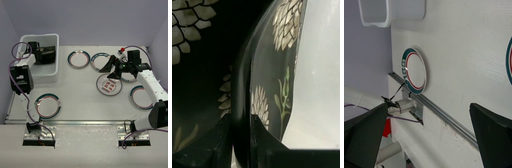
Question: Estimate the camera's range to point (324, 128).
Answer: About 28.0 centimetres

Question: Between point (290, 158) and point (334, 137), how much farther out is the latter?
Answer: About 24.0 centimetres

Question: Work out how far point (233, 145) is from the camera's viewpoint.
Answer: About 12.0 centimetres

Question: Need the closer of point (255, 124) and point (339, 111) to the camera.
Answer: Point (255, 124)

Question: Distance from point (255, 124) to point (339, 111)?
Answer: About 17.8 centimetres

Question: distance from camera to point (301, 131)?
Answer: About 29.7 centimetres

